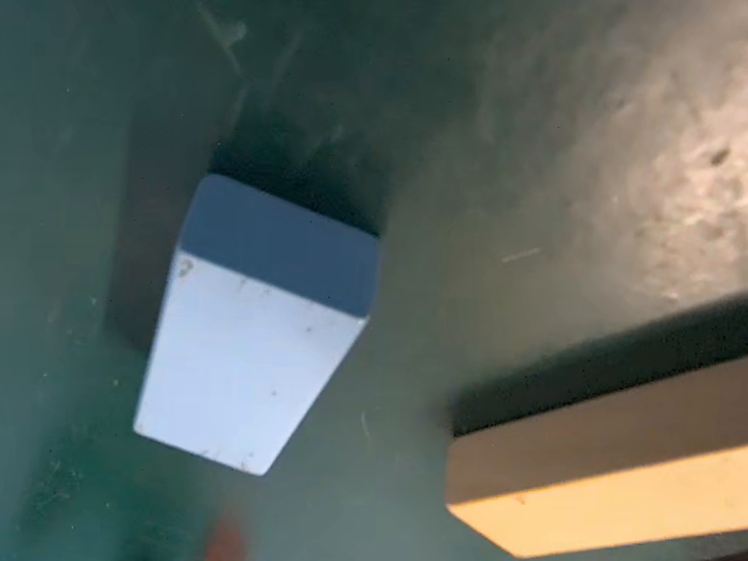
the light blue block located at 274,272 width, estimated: 2.8 centimeters.
